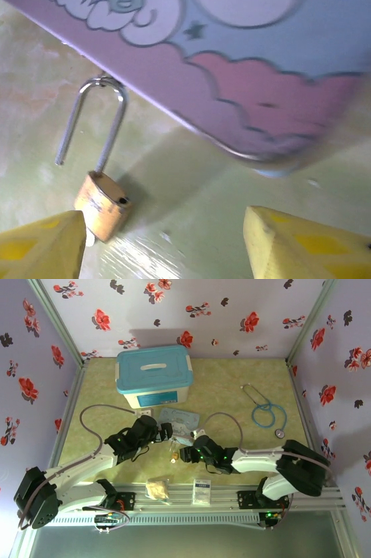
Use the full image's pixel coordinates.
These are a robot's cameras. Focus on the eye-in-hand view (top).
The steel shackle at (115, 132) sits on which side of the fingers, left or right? Left.
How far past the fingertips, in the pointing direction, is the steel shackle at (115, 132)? 2.9 inches.
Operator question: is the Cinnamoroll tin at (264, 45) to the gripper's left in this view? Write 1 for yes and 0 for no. 0
